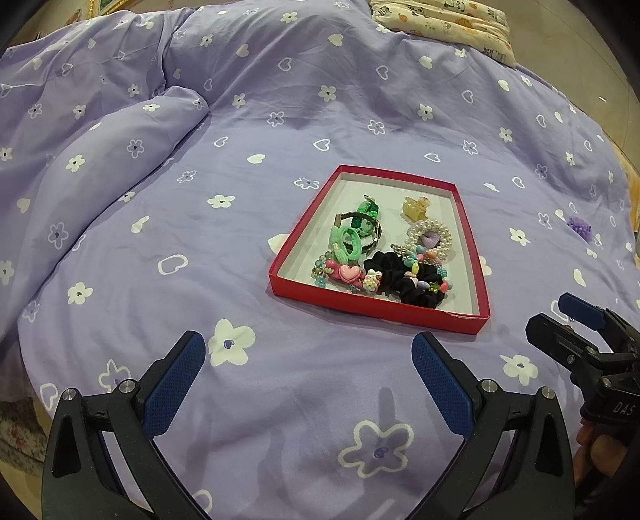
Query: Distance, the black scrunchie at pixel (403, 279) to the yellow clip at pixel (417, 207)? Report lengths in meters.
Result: 0.144
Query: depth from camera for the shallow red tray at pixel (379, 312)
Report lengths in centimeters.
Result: 20.8
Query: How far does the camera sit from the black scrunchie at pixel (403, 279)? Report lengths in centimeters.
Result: 22.4
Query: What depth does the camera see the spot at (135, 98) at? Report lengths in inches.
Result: 19.4
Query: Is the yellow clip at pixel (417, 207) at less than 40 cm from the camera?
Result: yes
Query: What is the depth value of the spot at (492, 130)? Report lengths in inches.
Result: 17.4
